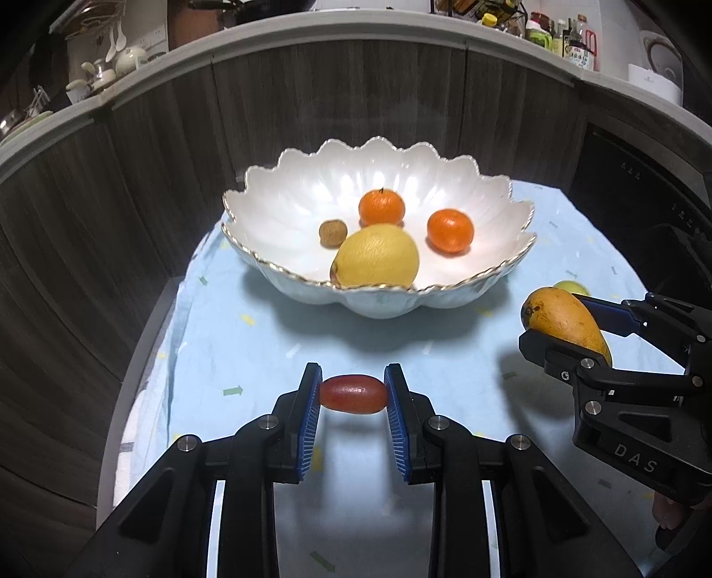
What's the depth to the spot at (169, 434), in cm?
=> Looks like 13.7 cm.
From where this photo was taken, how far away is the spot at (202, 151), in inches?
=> Maybe 21.6 in.
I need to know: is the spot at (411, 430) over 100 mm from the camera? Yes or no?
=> No.
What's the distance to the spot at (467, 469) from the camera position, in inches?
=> Somewhere near 2.1 in.
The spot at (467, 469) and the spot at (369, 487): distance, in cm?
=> 9.5 cm or so.
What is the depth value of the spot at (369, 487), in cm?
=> Approximately 12.4 cm.
